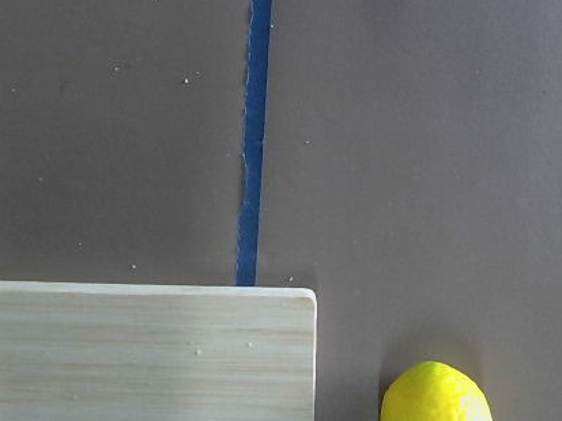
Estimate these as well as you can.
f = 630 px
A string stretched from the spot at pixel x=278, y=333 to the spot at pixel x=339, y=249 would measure 5 cm.
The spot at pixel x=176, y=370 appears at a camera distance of 31 cm.
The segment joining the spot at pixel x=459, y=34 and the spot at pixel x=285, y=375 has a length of 19 cm.
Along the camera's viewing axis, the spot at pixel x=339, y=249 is 31 cm out.
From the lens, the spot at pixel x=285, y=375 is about 31 cm away.
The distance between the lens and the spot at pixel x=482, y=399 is 29 cm.
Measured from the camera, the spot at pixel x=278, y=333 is 31 cm away.
